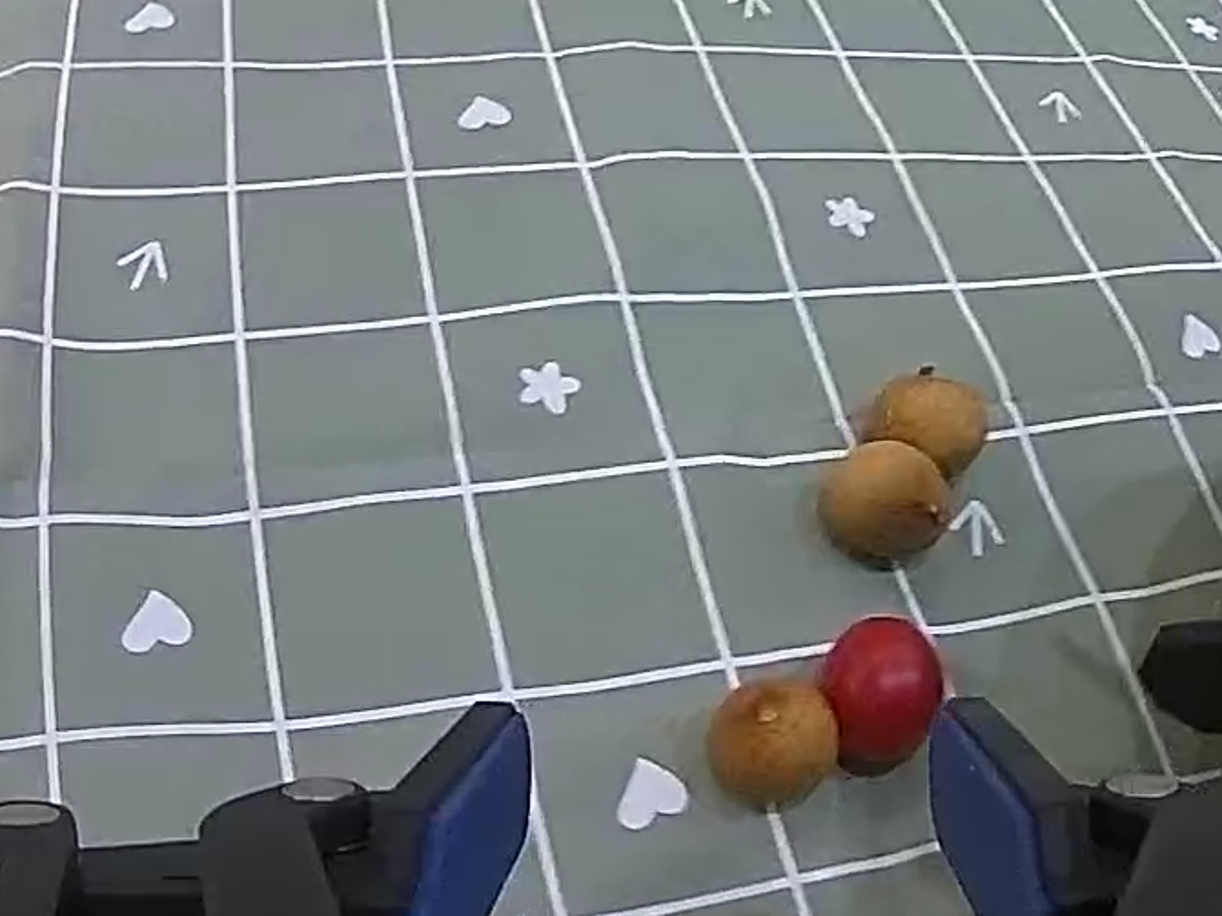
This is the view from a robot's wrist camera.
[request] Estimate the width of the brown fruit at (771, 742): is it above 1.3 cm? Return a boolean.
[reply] True
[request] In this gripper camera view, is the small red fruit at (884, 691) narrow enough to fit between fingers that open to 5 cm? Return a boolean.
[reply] True
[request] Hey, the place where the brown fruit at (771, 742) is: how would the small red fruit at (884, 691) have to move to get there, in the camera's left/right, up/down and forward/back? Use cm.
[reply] 2.3 left, 0.7 down and 1.1 back
